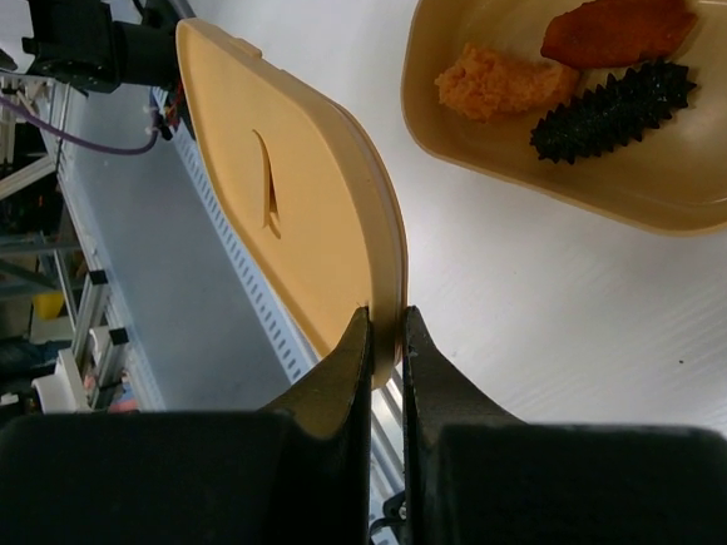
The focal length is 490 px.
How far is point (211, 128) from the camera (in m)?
0.24
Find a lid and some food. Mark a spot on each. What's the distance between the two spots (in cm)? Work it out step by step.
Lid: at (298, 181), depth ≈ 16.0 cm
Food: at (624, 30), depth ≈ 21.2 cm
Gap across the image ≈ 15.0 cm
Depth gap = 21.2 - 16.0 = 5.2 cm
Distance = √(gap across the image² + depth gap²) = √(15.0² + 5.2²) = 15.9 cm
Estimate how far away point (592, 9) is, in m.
0.23
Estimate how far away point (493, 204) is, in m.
0.29
